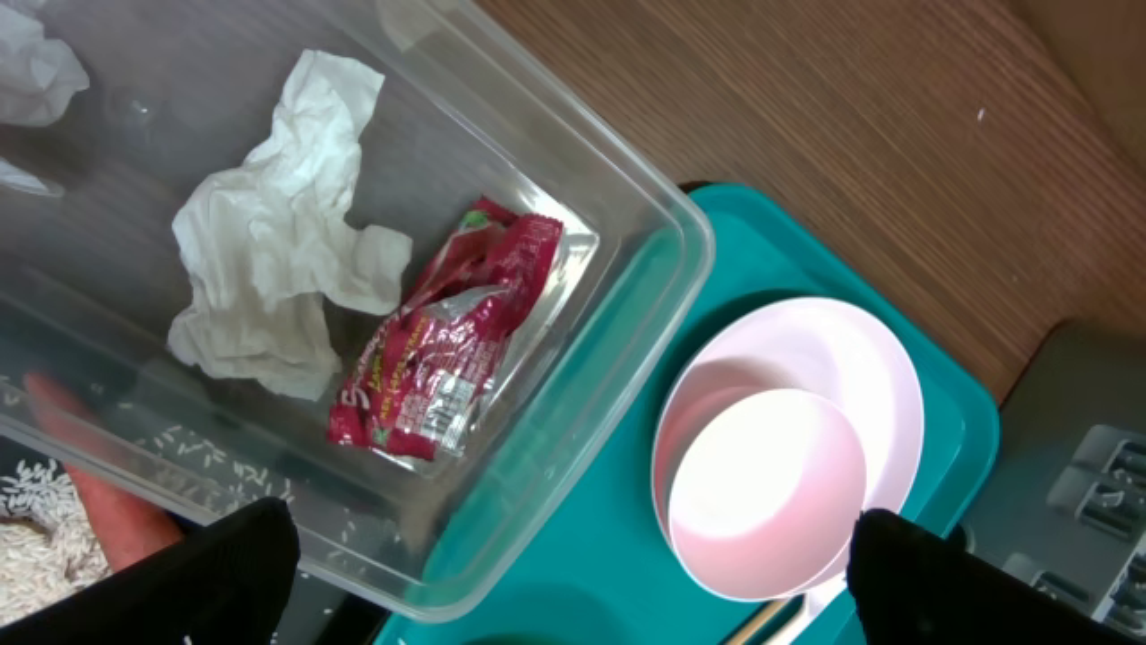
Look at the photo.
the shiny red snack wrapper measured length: 127 mm
